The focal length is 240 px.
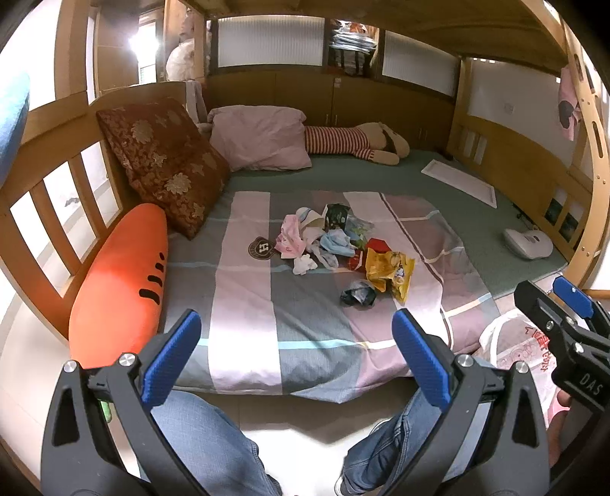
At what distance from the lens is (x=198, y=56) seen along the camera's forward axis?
1005 mm

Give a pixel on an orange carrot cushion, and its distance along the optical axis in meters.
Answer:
(122, 282), 0.348 meters

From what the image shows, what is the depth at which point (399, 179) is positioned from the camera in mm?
1025

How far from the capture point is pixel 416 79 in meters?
1.254

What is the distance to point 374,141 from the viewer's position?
1.202 m

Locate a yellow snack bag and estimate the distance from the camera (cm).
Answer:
[390,271], 48.7 cm

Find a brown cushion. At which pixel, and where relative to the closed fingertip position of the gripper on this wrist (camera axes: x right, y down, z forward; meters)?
(164, 164), offset (-0.375, -0.266, 0.435)

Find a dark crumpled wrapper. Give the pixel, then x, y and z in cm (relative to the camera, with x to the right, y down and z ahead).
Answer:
(358, 293), at (12.9, 9.7, 46.2)

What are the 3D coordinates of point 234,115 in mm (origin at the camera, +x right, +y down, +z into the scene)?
(-307, -651, 1019)

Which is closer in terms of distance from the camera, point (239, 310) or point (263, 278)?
point (239, 310)

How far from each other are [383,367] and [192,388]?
0.372 m

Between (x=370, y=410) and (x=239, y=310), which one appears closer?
(x=239, y=310)

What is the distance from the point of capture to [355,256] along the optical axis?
568mm

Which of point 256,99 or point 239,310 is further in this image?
point 256,99

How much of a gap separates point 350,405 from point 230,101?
1718 millimetres

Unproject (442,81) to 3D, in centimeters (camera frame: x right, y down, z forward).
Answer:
(117.2, -130.9, 123.7)

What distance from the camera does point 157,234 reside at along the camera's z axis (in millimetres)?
493

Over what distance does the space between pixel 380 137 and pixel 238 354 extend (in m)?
1.303

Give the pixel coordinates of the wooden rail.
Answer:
(42, 214)

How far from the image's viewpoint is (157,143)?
0.534m

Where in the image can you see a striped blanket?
(244, 305)

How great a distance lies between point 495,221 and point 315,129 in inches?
42.20

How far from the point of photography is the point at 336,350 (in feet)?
1.297
